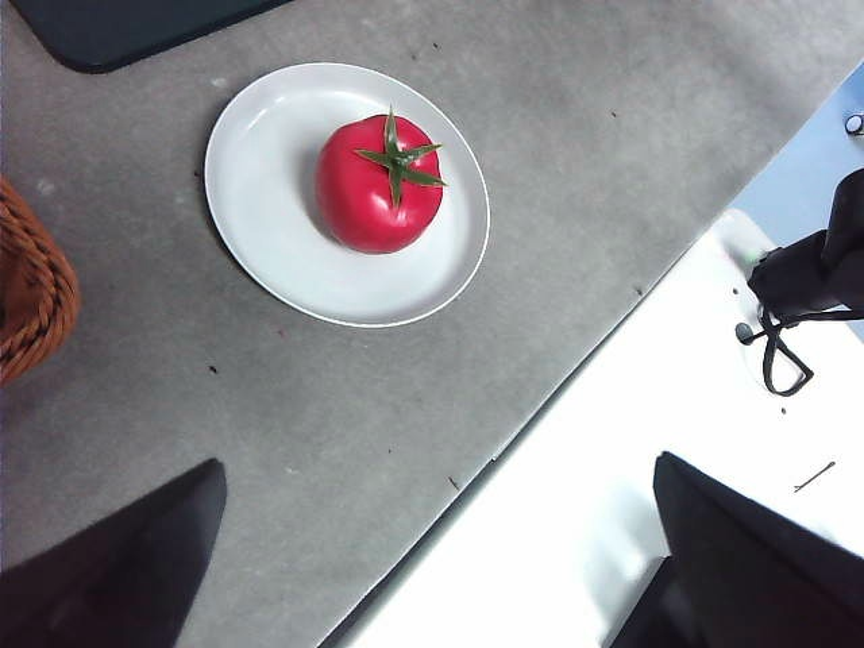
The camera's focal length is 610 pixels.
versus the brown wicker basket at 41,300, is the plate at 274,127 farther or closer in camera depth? farther
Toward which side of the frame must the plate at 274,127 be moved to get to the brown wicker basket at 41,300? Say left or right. left
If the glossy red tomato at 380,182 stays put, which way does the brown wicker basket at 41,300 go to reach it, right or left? right
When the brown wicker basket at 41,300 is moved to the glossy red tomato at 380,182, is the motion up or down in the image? up
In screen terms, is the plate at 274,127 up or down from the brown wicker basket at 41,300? up
